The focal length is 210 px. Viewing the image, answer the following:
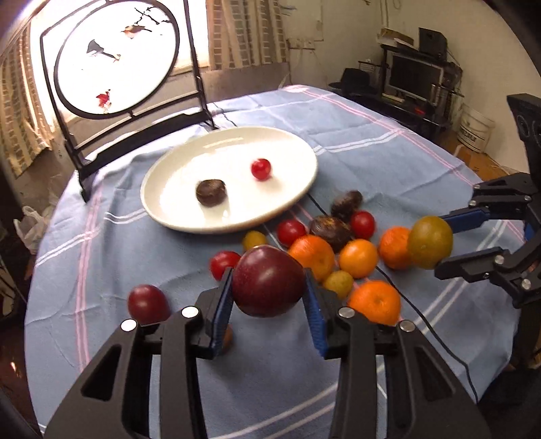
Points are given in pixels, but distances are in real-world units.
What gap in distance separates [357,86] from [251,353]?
140.2cm

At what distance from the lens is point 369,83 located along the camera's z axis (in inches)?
38.40

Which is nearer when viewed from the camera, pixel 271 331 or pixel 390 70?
pixel 271 331

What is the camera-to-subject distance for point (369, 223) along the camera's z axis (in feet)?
0.661

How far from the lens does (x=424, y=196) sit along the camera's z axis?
0.818 feet

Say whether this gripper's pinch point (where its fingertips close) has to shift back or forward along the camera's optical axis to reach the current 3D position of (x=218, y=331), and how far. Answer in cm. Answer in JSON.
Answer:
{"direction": "back", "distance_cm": 5.7}

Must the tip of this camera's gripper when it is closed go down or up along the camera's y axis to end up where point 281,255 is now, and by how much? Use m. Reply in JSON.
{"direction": "up", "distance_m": 0.018}

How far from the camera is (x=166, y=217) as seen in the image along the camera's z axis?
0.769 feet

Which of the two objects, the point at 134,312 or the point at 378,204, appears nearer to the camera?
the point at 134,312

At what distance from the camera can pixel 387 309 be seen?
126 millimetres

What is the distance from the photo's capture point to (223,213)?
25.1cm

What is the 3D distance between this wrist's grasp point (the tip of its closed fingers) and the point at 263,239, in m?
0.076

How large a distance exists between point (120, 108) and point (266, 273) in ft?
1.554

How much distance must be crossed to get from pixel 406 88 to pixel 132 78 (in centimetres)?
159.7

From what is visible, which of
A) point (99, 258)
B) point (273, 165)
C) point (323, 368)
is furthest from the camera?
point (273, 165)

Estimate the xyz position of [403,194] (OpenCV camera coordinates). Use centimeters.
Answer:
(19.9, -4.0, 25.6)

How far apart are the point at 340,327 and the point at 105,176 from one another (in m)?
0.530

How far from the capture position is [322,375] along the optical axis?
0.125 metres

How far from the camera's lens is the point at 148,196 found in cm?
25.5

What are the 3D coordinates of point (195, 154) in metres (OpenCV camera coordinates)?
(-0.130, -0.122, 0.346)

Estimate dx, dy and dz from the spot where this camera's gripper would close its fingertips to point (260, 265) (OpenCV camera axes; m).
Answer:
(-0.003, -0.014, -0.033)

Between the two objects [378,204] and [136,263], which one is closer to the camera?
[136,263]

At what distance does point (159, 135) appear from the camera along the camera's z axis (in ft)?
1.340

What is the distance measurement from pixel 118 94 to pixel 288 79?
106.1cm

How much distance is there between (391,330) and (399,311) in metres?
0.081

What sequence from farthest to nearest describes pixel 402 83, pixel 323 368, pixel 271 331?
pixel 402 83, pixel 271 331, pixel 323 368

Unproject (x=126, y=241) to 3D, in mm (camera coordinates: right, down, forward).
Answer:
(-191, 26, 235)
